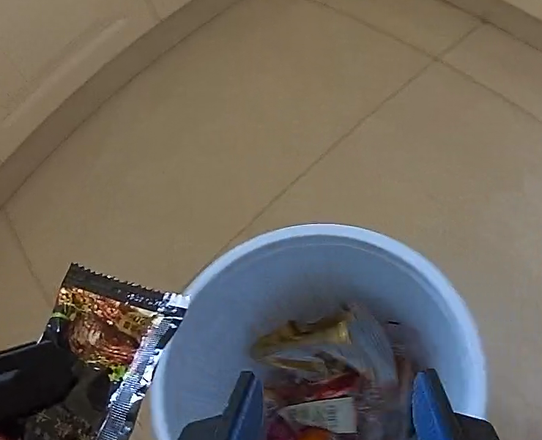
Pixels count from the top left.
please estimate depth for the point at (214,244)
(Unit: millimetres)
672 mm
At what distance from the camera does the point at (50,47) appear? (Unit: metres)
0.732 m
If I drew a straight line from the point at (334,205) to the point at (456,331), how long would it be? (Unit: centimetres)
37.3 cm
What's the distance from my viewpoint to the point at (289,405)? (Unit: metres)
0.468 m
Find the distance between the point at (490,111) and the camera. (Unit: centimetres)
66.9 cm
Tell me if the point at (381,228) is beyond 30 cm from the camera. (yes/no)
Yes
